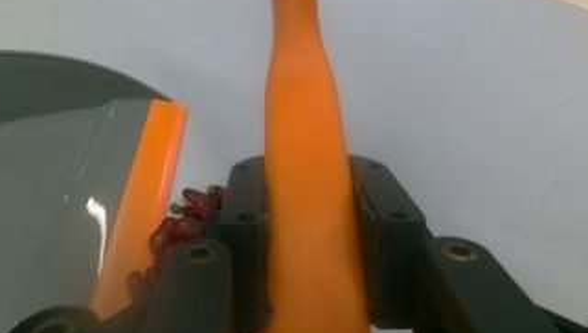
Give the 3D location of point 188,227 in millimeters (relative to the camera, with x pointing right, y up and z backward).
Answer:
(-41, -23, -152)

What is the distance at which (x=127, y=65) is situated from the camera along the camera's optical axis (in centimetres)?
20.8

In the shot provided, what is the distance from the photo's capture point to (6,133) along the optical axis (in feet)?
0.578

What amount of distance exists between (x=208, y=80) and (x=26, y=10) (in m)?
0.125

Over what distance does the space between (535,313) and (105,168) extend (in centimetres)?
16.4

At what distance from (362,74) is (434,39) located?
5.8cm

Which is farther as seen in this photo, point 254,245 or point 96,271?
point 96,271

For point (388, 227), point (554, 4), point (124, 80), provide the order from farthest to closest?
point (554, 4), point (124, 80), point (388, 227)

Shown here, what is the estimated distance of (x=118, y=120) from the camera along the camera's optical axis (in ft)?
0.609

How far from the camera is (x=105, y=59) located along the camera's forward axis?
20.9 cm

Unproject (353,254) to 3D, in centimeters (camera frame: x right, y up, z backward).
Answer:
(1.3, -1.9, -8.6)

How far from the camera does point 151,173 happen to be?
170mm

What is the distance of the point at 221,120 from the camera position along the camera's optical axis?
19.2 cm

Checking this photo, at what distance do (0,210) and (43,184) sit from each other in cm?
1.8

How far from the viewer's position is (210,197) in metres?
0.167

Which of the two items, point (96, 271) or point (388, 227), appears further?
point (96, 271)

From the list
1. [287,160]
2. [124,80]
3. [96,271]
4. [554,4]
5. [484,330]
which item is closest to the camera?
[484,330]

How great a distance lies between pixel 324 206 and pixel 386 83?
5.67 inches

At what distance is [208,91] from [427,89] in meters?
0.116

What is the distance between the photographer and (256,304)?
0.079m

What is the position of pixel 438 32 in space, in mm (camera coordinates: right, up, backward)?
(88, 82, -248)

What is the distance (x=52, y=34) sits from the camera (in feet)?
0.710

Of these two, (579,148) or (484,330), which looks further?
(579,148)
